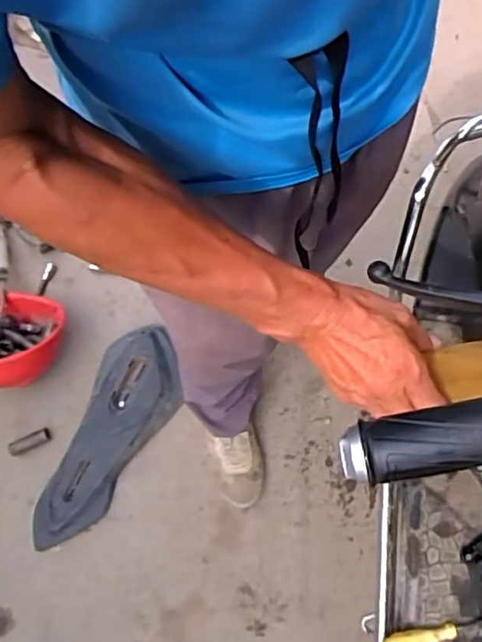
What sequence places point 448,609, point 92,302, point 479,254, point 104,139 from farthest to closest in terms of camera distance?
point 92,302 > point 448,609 > point 479,254 > point 104,139

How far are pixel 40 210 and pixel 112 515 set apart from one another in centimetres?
99.7

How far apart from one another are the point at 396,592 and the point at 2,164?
0.796 metres

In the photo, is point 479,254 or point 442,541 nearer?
point 479,254

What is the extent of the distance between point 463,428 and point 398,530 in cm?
66.1

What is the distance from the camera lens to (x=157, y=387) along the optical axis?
51.34 inches

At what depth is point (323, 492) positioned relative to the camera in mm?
1237

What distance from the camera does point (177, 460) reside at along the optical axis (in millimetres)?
1294

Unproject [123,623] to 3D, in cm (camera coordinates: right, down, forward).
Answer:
(-19.8, 53.0, 121.8)

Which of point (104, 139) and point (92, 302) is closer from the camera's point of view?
point (104, 139)

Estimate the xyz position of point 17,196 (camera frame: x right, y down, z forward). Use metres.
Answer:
(-0.129, -0.077, 0.373)

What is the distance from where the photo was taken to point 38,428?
128.4 cm

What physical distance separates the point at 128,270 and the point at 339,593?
0.972 meters

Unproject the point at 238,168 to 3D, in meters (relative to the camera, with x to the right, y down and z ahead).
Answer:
(0.000, -0.134, 0.515)

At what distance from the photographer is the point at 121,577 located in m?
1.244

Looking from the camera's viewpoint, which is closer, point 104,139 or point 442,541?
point 104,139

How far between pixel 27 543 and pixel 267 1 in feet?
4.049

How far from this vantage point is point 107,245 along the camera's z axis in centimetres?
40.1

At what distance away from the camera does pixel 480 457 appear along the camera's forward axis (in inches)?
12.65

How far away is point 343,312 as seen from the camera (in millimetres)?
477

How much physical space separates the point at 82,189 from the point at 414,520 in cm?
73.0

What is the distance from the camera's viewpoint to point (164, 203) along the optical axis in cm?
41.2

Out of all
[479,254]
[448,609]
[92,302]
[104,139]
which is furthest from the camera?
[92,302]
